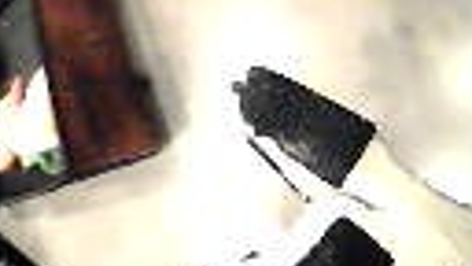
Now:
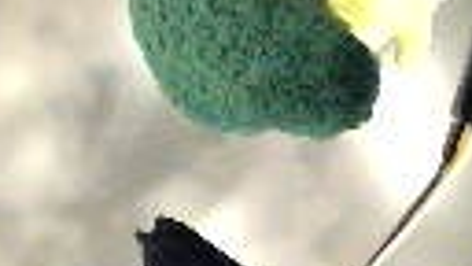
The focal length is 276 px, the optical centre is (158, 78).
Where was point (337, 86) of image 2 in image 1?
moved
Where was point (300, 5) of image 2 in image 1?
moved
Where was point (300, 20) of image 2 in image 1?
moved
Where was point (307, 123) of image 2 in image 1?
moved
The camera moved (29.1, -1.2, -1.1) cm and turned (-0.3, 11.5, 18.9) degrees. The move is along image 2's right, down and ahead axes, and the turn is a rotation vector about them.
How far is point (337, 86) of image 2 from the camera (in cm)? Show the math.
In image 1: it moved, so can't triangulate
Estimated depth ≈ 8.3 cm
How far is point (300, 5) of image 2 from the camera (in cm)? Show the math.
In image 1: it moved, so can't triangulate
Estimated depth ≈ 8.5 cm
